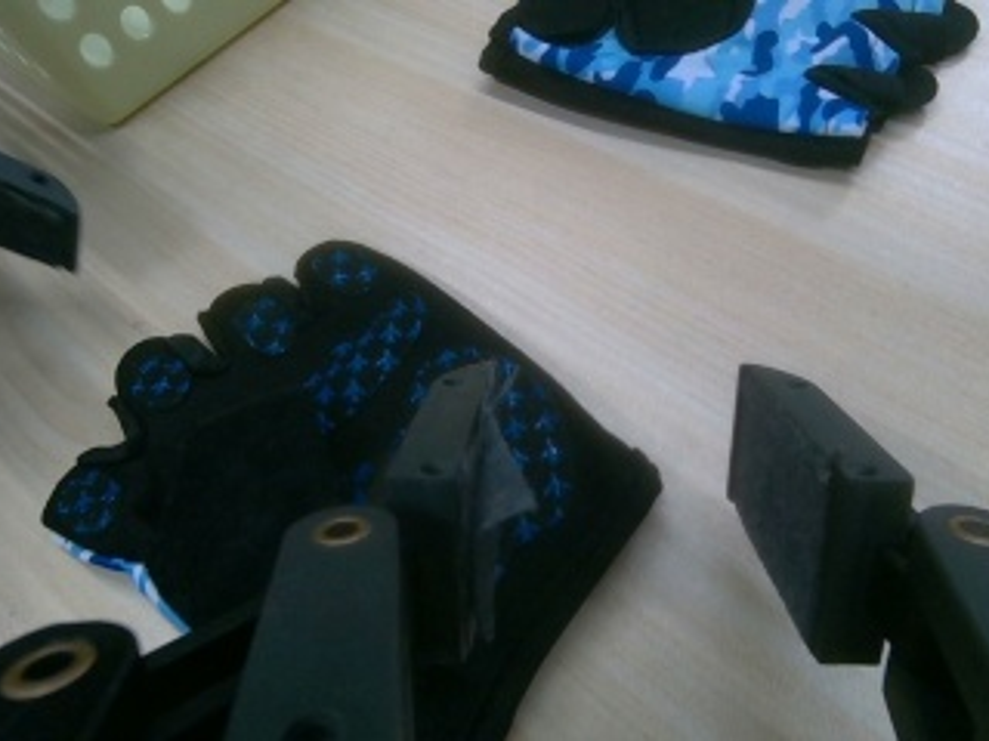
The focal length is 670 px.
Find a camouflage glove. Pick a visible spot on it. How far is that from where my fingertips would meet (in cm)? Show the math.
Where the fingertips would meet: at (608, 409), depth ≈ 11.2 cm
Camouflage glove: at (737, 63), depth ≈ 17.1 cm
Ahead = object depth - fingertip depth = 17.1 - 11.2 = 5.9 cm
Right of the fingertips ≈ 3.8 cm
Down from the fingertips ≈ -8.5 cm
Total distance = √(ahead² + right² + down²) = √(5.9² + 3.8² + (-8.5)²) = 11.0 cm
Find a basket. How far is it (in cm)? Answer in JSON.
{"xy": [118, 47], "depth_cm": 20.7}
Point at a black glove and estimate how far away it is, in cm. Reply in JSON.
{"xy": [285, 418], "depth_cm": 13.5}
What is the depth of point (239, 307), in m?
0.161
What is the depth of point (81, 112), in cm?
22.9
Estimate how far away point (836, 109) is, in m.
0.158
